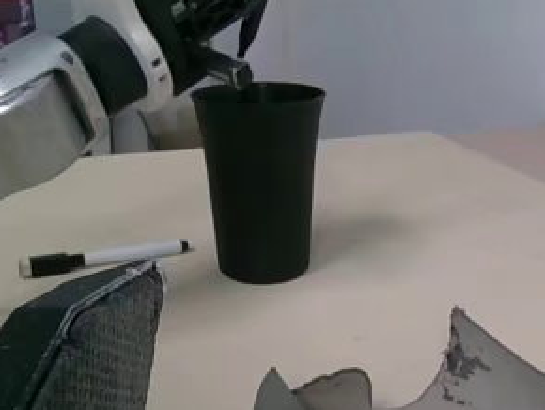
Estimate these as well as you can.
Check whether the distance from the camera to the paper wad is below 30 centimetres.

Paper wad not visible

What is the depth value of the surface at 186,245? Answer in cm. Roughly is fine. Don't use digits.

Fifty-three centimetres

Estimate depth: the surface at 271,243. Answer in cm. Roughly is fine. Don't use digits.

Forty-seven centimetres

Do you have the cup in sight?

Yes

